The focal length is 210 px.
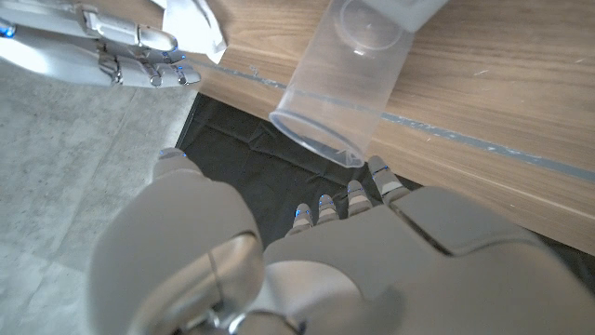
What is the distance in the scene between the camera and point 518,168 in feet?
0.757

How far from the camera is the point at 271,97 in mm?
441

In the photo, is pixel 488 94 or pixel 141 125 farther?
pixel 141 125

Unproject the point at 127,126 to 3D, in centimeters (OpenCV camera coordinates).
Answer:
(-61.8, -16.1, 77.3)

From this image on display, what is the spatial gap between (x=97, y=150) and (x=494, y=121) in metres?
1.025

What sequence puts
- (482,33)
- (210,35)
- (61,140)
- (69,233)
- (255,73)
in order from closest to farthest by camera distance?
1. (482,33)
2. (210,35)
3. (255,73)
4. (61,140)
5. (69,233)

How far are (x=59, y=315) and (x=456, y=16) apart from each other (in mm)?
1366

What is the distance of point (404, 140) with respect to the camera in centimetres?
30.9

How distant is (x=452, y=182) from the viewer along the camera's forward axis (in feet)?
1.196

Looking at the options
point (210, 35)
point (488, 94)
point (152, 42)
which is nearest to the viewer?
point (488, 94)

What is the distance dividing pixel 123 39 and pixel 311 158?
0.451 metres

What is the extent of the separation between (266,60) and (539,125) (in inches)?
11.66

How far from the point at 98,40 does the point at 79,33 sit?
0.033 m

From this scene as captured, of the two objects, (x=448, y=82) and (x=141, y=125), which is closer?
(x=448, y=82)

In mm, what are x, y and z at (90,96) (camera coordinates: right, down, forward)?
(-654, -228, 669)

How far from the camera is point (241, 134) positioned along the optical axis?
75.5 centimetres

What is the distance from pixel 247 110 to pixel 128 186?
59.5 centimetres

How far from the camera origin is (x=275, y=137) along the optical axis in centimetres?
67.7

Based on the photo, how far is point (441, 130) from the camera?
0.780 feet

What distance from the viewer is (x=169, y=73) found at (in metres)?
0.278

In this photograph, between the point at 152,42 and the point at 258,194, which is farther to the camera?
the point at 258,194

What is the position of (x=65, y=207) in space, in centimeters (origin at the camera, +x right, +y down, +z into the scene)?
(-78.5, 10.8, 71.4)

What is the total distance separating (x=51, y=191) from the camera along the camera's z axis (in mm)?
674
